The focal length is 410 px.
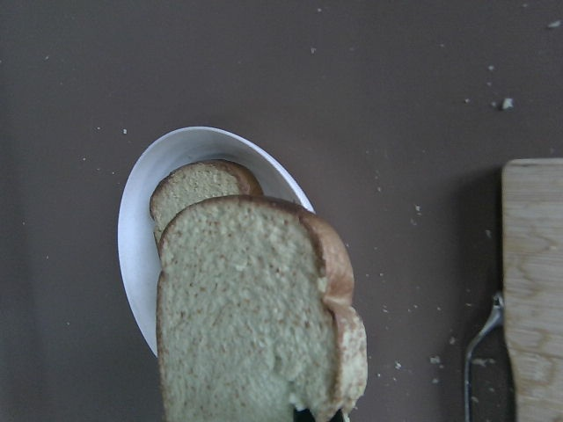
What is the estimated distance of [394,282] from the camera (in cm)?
23.2

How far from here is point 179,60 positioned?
0.984 feet

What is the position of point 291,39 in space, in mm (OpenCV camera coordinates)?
(5, -103, 246)

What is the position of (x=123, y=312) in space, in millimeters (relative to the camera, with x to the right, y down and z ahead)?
(-154, 100, 394)

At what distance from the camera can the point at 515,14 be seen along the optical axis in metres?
0.180

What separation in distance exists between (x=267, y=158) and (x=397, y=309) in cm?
11.7

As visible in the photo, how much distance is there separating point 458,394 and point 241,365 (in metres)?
0.128

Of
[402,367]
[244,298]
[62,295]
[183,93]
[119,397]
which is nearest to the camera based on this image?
[244,298]

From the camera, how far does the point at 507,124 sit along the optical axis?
0.188 m

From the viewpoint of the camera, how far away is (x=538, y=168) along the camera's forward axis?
170 millimetres

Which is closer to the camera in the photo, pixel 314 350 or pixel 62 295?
pixel 314 350

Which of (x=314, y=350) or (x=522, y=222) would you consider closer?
(x=314, y=350)

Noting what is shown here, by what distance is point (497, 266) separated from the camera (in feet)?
0.652

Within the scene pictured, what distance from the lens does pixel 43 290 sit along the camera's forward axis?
481mm

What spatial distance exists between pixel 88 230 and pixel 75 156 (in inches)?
2.91

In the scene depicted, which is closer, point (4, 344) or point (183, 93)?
point (183, 93)

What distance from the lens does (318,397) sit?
0.489 feet

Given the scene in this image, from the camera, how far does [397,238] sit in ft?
0.745

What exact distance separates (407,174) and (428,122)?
2.9 centimetres

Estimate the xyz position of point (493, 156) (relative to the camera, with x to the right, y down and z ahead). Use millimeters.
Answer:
(100, -26, 193)

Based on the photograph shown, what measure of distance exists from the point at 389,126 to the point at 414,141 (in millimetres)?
16

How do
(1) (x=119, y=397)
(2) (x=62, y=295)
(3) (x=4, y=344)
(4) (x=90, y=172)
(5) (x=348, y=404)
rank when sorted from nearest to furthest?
(5) (x=348, y=404) → (4) (x=90, y=172) → (1) (x=119, y=397) → (2) (x=62, y=295) → (3) (x=4, y=344)

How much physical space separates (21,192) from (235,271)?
418mm
